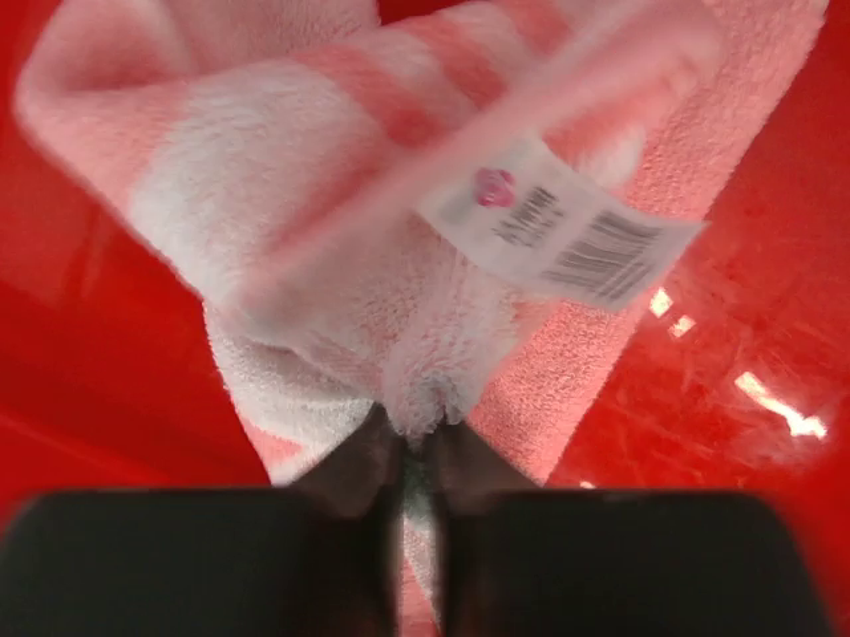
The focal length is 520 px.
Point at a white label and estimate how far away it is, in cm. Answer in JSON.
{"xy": [533, 222], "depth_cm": 12.6}
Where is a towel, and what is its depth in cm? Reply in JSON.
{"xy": [267, 140], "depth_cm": 12.0}
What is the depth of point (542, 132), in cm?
12.3
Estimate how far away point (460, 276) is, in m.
0.125
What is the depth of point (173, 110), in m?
0.119
